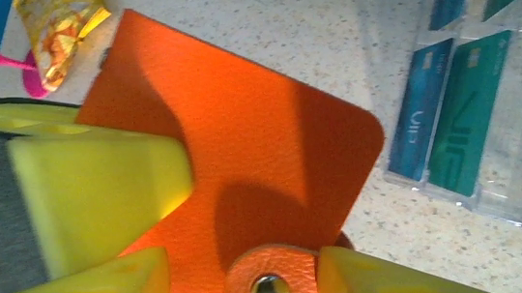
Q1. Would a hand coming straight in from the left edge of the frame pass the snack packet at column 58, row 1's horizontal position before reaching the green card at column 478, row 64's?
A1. yes

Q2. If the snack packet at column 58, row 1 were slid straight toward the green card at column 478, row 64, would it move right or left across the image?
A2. right

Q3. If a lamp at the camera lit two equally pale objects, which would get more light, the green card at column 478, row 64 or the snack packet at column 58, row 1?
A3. the green card

